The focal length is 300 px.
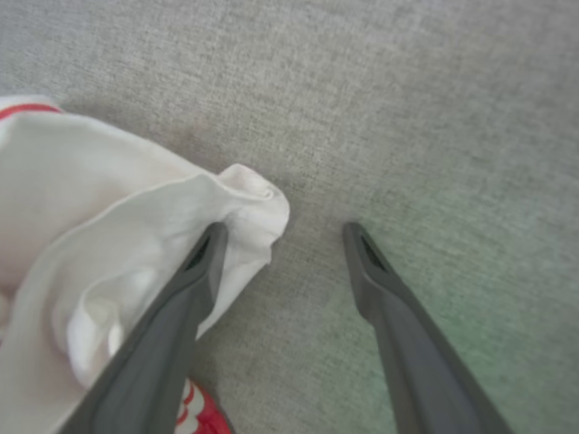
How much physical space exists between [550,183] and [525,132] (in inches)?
0.62

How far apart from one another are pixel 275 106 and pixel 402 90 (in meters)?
0.039

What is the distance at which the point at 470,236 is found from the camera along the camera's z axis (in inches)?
3.47

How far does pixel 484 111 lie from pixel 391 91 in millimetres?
26

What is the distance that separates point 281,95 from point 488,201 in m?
0.070

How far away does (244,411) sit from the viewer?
117 mm

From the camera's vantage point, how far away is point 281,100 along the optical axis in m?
0.095

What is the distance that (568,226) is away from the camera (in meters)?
0.082

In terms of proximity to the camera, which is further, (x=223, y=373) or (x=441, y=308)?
(x=223, y=373)

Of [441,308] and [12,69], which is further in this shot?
[12,69]

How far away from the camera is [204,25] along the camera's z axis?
9.7 cm

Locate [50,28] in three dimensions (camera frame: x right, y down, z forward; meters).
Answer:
(-0.097, -0.077, 0.111)

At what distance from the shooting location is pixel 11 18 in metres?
0.115

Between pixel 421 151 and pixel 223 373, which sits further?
pixel 223 373

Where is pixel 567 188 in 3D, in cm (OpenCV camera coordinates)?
(7.7, -0.8, 8.1)

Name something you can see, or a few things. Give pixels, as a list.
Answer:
- garment (76, 229)

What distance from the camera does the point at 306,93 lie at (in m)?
0.093

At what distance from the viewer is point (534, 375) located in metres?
0.090
